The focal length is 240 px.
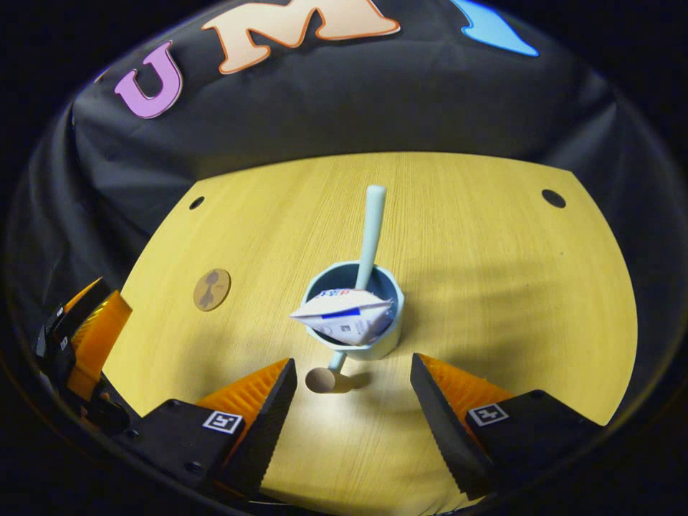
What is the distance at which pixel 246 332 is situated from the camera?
0.279m

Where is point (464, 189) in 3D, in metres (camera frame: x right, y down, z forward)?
(0.214, -0.140, 0.353)

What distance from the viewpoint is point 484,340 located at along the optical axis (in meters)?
0.206

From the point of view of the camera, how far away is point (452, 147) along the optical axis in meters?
0.419

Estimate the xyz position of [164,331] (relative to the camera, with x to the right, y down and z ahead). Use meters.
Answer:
(-0.335, 0.150, 0.306)

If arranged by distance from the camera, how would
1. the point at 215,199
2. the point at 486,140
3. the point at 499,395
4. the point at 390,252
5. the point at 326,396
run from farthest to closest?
the point at 215,199 → the point at 486,140 → the point at 390,252 → the point at 326,396 → the point at 499,395

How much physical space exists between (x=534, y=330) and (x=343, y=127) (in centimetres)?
53.3

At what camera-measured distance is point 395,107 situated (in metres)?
0.363

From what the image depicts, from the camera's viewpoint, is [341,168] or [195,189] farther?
[195,189]

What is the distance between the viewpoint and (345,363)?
9.04 inches

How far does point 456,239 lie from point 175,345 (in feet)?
1.596

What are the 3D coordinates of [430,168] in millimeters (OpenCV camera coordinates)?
(172, -206, 408)

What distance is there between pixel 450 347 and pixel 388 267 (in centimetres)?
13.8

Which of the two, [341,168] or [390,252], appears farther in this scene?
[341,168]

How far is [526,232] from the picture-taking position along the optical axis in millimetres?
271

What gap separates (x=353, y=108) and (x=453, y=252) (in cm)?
37.7

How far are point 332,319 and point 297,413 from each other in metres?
0.176

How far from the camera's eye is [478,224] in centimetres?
30.1

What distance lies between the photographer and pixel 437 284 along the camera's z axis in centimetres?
26.2

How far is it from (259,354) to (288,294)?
100 millimetres

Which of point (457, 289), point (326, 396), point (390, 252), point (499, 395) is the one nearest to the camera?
point (499, 395)

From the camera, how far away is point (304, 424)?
189 mm

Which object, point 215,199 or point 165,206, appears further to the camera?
point 165,206
